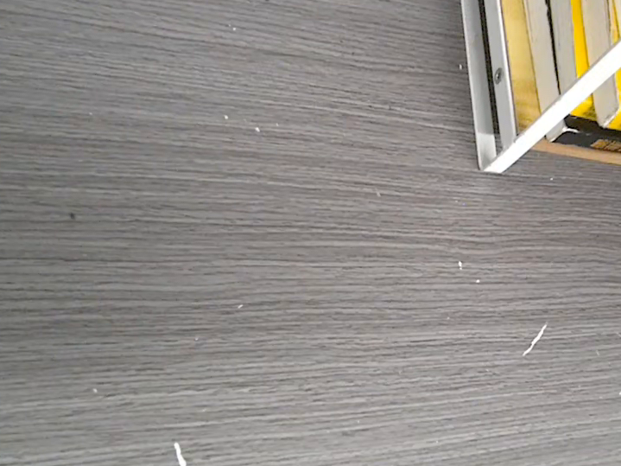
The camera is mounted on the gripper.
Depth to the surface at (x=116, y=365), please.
237 millimetres
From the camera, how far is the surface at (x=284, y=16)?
321 millimetres
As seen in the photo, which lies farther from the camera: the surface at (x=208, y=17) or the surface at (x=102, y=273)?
the surface at (x=208, y=17)
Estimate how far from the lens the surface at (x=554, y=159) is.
343 millimetres
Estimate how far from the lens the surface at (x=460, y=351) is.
280 millimetres
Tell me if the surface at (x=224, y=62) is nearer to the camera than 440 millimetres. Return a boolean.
true
